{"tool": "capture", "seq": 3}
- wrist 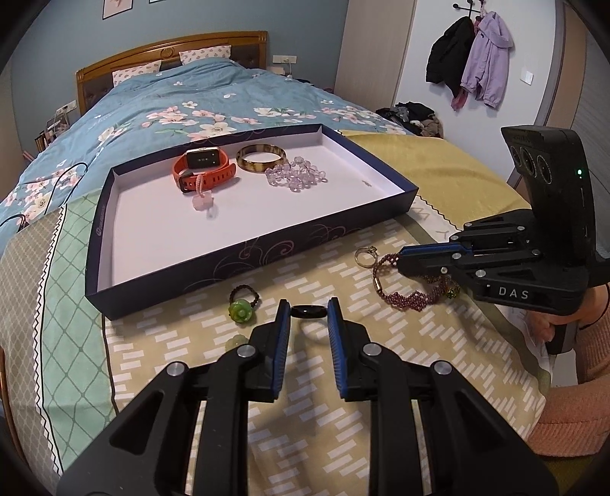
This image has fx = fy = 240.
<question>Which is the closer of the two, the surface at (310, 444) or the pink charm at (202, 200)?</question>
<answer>surface at (310, 444)</answer>
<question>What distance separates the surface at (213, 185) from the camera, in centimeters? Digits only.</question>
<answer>22.3</answer>
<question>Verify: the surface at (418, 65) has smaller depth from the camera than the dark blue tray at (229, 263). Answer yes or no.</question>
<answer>No</answer>
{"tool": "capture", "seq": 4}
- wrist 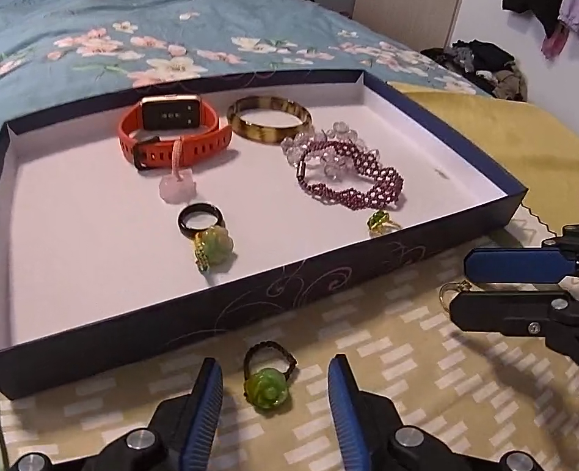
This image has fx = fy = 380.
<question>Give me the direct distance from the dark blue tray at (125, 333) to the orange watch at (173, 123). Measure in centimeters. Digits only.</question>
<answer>17.6</answer>
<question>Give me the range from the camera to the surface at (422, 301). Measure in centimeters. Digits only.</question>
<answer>17.1</answer>
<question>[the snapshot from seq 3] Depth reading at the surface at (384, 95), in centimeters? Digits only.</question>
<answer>174.8</answer>
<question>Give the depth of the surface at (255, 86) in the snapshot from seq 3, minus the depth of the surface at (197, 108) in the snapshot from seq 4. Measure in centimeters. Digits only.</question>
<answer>79.1</answer>
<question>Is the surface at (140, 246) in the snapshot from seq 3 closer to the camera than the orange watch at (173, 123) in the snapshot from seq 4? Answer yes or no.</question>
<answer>Yes</answer>
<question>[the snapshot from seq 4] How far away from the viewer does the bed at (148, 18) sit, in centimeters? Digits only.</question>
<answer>82.5</answer>
